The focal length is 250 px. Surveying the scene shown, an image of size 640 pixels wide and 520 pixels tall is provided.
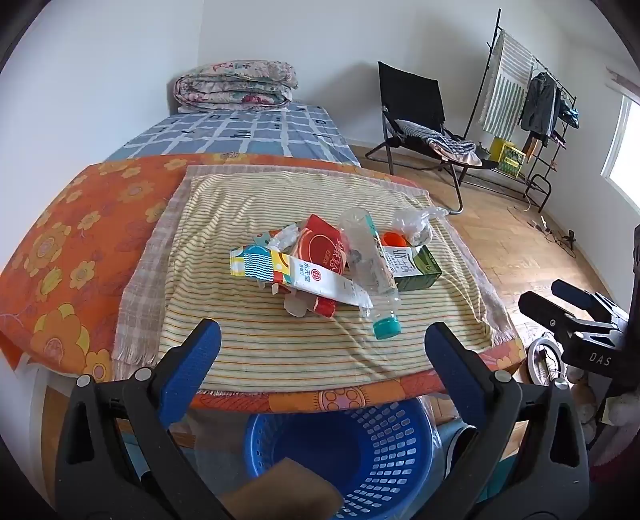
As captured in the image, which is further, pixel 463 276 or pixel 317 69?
pixel 317 69

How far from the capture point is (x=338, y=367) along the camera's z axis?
26.5 centimetres

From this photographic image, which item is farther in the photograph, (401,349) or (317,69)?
(317,69)

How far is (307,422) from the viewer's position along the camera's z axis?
0.45m

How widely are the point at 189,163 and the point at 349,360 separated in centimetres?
62.0

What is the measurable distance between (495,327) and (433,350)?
38.4 cm

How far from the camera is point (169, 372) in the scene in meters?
0.07

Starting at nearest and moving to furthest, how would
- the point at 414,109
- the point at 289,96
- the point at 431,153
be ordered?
the point at 431,153, the point at 289,96, the point at 414,109

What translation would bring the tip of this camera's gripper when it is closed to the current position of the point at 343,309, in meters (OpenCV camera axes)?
(0.029, 0.040, 0.190)

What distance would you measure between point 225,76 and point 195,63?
57.2 centimetres

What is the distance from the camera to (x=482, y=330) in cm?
33.4

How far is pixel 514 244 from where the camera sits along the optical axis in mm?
1254

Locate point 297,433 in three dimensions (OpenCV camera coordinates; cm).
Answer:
(-5.2, 39.0, 42.7)

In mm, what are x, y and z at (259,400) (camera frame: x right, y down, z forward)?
(-65, 157, 223)

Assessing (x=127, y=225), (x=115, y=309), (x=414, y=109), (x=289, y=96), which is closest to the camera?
(x=115, y=309)

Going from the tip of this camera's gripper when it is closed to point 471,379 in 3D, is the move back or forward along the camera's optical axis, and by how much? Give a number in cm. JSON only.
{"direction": "back", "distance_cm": 6.4}

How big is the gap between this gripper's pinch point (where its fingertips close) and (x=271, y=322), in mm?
178

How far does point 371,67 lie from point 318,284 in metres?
1.91

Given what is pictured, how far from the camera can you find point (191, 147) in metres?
0.73

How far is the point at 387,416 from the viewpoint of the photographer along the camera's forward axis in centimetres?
34.2

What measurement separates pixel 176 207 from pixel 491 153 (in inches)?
91.87

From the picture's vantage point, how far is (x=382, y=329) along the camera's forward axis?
269 mm

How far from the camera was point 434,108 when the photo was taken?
1454 mm

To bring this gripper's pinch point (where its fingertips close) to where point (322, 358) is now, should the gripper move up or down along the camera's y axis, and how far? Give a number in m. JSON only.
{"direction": "down", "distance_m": 0.089}

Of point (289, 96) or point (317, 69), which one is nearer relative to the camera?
point (289, 96)

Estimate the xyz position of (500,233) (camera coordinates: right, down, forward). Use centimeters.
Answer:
(118.0, -12.6, 130.7)

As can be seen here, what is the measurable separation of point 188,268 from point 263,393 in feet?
0.66
